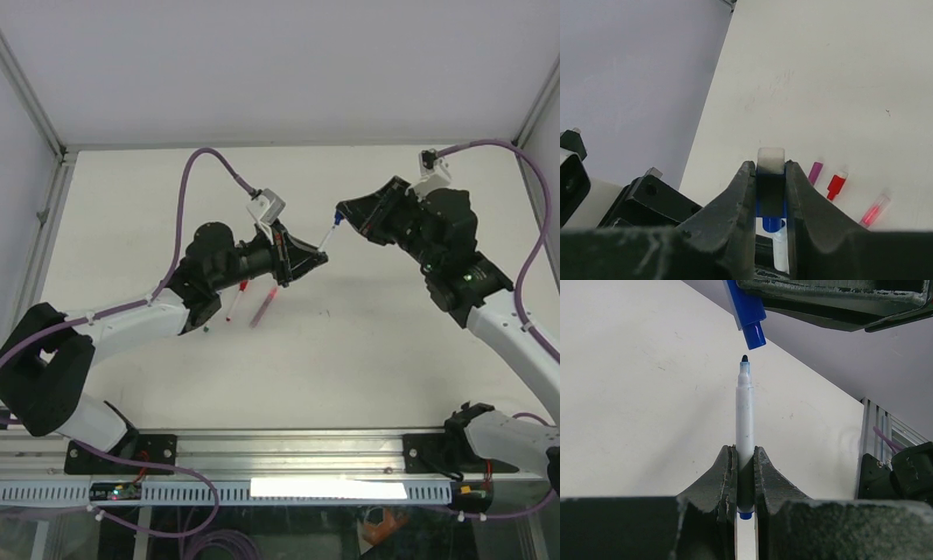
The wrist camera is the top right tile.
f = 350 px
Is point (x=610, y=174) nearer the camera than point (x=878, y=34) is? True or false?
false
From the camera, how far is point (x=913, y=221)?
36.5 cm
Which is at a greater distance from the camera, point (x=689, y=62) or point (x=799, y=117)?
point (x=689, y=62)
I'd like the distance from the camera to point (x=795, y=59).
60.1 cm
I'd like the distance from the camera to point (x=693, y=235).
7.5 cm
